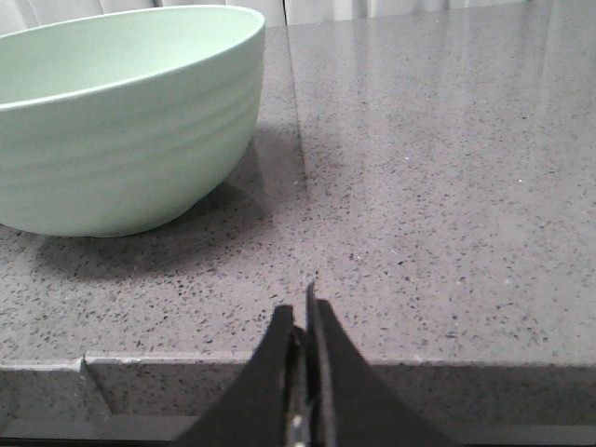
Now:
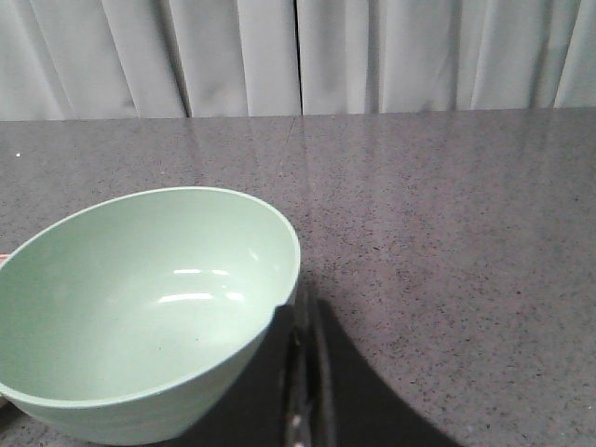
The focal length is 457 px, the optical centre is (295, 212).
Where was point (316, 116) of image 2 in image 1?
[301, 25]
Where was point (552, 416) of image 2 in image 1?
[573, 200]
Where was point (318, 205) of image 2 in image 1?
[301, 80]
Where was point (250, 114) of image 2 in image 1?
hidden
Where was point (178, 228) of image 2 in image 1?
[135, 61]
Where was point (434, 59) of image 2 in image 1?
out of view
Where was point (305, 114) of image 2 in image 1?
[290, 24]
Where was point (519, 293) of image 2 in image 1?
[526, 118]
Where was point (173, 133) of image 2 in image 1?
hidden
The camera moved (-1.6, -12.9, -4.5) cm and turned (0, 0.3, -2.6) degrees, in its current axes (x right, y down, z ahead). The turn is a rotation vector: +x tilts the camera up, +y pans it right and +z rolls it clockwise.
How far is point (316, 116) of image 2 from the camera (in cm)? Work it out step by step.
Same point in image 1: (301, 25)
Lens distortion: small
With the camera's turn undone = (301, 25) rotated by (0, -0.3, 2.6) degrees = (307, 25)
Shift in y = 25 - 116 = -91 px
Pixels from centre = 25 - 212 = -187 px
Depth = (focal length · move down - pixels from centre · move ahead) / shift = (457 · (-12.9) - (-187) · (-4.5)) / (-91) = (-5895.3 - 841.5) / (-91) = -6736.8 / (-91) = 74.0 cm
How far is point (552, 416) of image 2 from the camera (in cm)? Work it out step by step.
Same point in image 1: (573, 200)
Lens distortion: small
With the camera's turn undone = (573, 200) rotated by (0, -0.3, 2.6) degrees = (570, 213)
Shift in y = 213 - 416 = -203 px
Pixels from centre = 213 - 212 = 1 px
Depth = (focal length · move down - pixels from centre · move ahead) / shift = (457 · (-12.9) - 1 · (-4.5)) / (-203) = (-5895.3 - (-4.5)) / (-203) = -5890.8 / (-203) = 29.0 cm
